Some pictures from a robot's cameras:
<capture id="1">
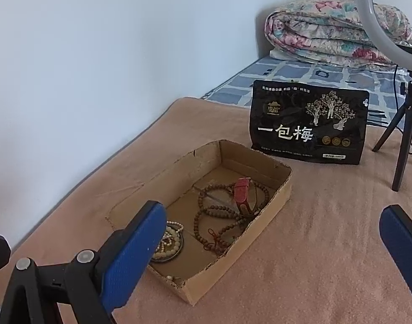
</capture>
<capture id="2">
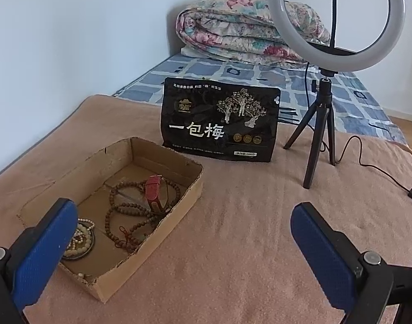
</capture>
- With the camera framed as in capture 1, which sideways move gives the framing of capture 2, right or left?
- Right.
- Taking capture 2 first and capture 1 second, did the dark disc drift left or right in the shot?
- Right.
